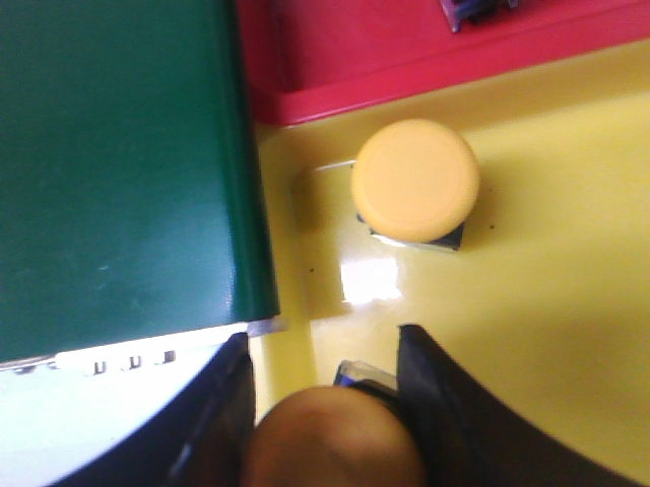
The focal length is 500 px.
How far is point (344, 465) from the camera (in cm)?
9.2
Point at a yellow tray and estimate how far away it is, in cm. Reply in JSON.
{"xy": [540, 303], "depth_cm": 21.0}
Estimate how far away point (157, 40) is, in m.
0.188
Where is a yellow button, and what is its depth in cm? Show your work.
Pixel: (416, 169)
Opposite edges: (356, 161), (474, 200)
Size in the image = sqrt((474 - 356)^2 + (200 - 161)^2) = 124 px
Real size ≈ 3.8 cm
Depth = focal length * real size / size in the image = 500 * 3.8 / 124 = 15.3 cm
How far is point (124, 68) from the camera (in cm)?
19.0
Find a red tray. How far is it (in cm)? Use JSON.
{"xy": [323, 58], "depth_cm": 24.6}
